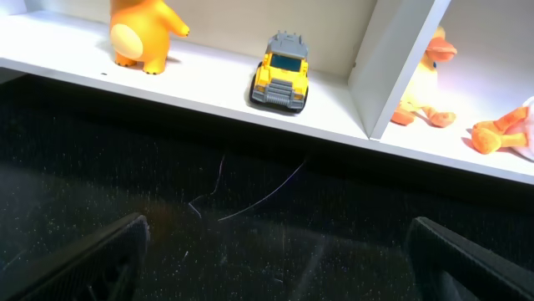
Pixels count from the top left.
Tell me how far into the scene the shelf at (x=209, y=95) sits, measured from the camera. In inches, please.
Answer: Roughly 11.7 in.
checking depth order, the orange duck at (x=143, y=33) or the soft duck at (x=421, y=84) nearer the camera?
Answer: The orange duck, I think.
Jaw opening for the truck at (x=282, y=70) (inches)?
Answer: Around 2.0 in, I'd say.
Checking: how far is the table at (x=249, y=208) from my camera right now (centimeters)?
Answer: 30.1 cm from the camera.
